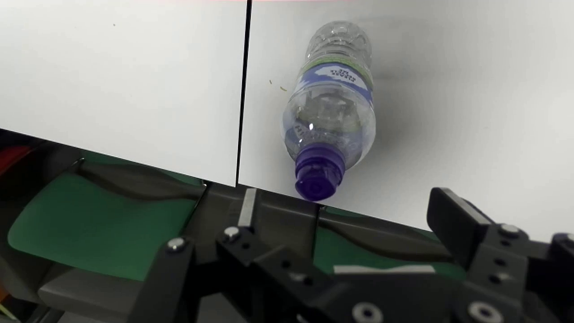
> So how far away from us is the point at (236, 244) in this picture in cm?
10.9 centimetres
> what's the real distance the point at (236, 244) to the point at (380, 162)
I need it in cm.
41.3 centimetres
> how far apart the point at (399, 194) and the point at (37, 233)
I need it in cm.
89.3 centimetres
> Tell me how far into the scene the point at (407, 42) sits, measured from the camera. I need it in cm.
37.7 centimetres
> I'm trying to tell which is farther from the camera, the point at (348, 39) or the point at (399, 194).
the point at (399, 194)
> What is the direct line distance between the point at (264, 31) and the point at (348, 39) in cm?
12.2 centimetres
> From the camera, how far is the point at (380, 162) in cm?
49.2 centimetres
